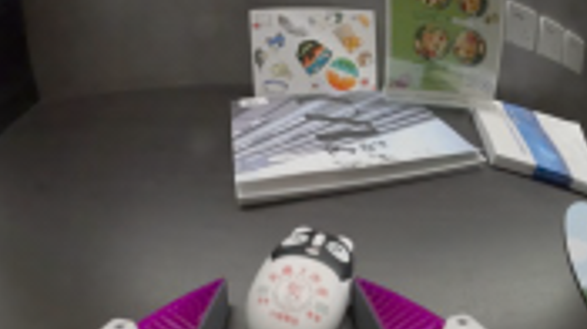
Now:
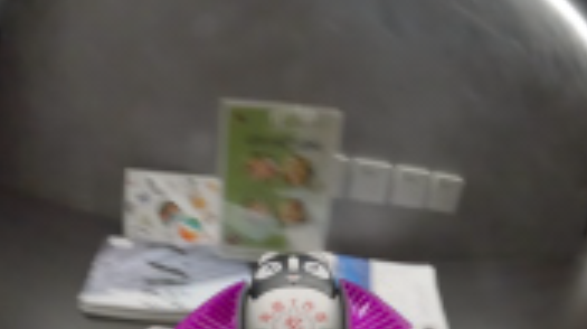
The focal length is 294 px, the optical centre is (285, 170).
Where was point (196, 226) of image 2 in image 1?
[350, 70]
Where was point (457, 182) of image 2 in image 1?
[581, 44]
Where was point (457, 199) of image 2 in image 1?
[582, 60]
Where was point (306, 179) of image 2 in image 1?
[481, 9]
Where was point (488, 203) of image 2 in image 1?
out of view
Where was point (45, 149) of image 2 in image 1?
[115, 30]
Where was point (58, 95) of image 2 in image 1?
out of view
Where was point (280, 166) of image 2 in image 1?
out of view
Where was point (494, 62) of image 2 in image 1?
out of view
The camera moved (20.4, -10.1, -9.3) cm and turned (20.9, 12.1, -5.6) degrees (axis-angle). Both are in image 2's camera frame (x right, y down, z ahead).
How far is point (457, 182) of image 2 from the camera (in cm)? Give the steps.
In image 1: (581, 44)
Lens distortion: too large to triangulate
Estimated depth ≈ 63.1 cm
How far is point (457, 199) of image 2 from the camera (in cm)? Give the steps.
In image 1: (582, 60)
Lens distortion: too large to triangulate
Estimated depth ≈ 64.4 cm
